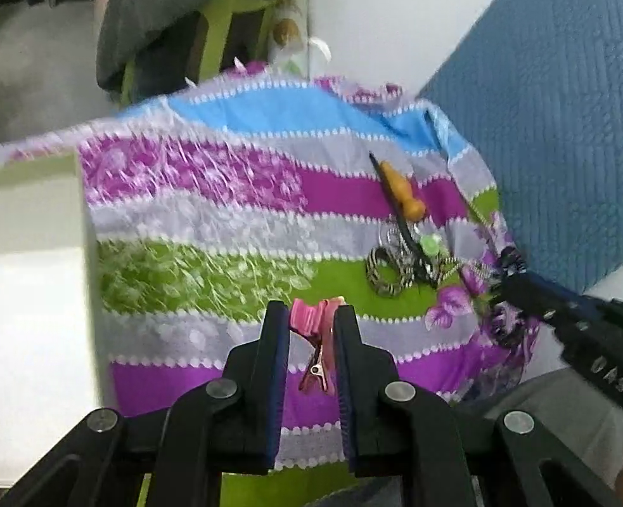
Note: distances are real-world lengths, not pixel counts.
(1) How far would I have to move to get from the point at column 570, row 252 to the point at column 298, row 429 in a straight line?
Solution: 338 mm.
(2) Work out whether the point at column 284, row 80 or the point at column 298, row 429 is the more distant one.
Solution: The point at column 284, row 80.
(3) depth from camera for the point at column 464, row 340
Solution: 359 mm.
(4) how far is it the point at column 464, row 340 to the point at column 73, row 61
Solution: 1262 mm.
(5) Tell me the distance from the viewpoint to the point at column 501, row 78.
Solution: 408 mm.
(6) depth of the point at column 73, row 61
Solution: 944 mm.
